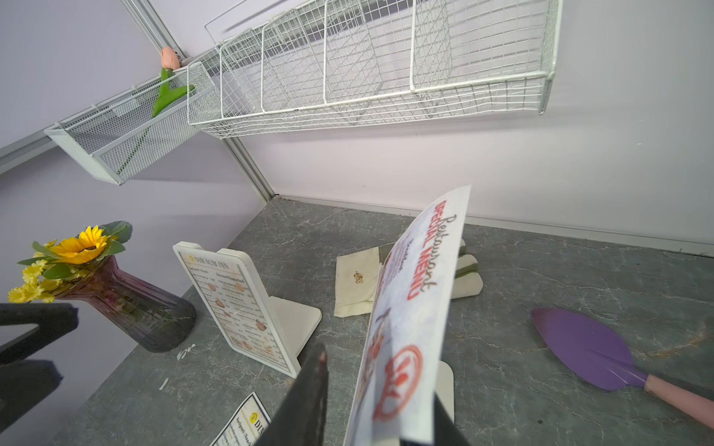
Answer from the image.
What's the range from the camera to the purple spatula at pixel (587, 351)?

Around 11.5 in

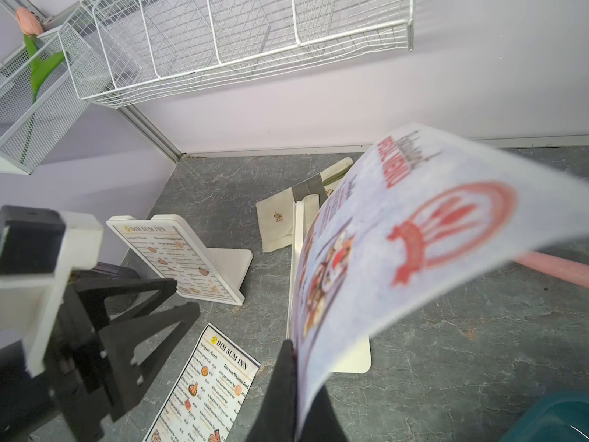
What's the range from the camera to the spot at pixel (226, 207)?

Around 24.4 in

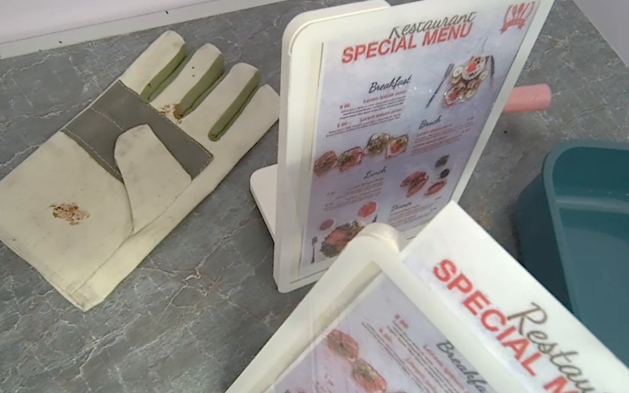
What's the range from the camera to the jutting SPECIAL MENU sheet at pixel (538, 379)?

Around 5.7 in

